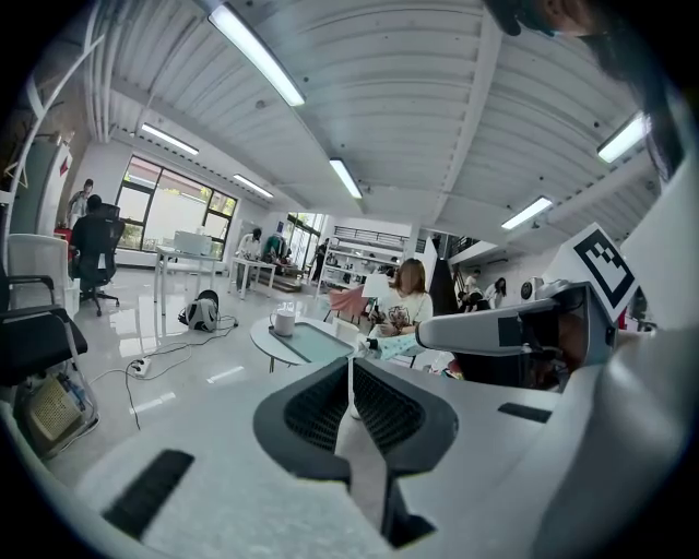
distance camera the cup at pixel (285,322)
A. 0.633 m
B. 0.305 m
A
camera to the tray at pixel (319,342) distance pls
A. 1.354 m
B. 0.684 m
B
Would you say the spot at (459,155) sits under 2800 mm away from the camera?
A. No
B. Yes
B
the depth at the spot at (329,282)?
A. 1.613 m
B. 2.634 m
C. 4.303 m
C
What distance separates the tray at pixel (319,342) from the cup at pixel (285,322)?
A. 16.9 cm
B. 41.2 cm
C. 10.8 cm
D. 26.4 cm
A
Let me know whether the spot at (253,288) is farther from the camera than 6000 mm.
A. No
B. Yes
A
